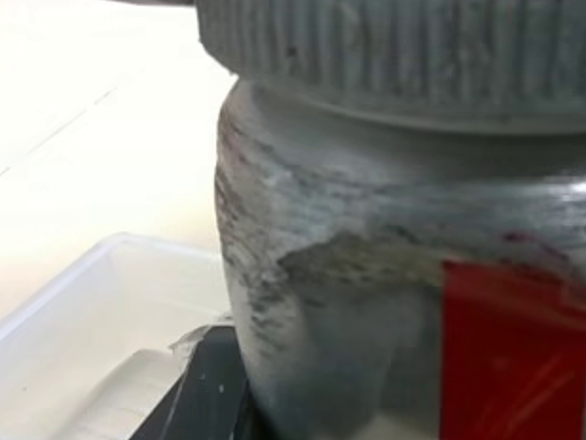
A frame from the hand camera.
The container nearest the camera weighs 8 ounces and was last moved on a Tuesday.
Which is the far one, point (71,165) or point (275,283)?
point (71,165)
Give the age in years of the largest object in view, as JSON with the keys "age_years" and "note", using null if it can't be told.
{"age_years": null, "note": "The photo doesn't show how old it is."}
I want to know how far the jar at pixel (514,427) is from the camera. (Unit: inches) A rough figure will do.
2 in
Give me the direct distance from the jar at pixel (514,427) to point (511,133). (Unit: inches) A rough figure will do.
1 in
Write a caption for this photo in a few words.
Close-up of a smudged grey jar
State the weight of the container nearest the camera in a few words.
8 ounces
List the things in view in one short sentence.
There is a smudged grey jar with a ribbed lid and a red patch, a clear plastic container, and a dark object at the bottom, on a pale surface.
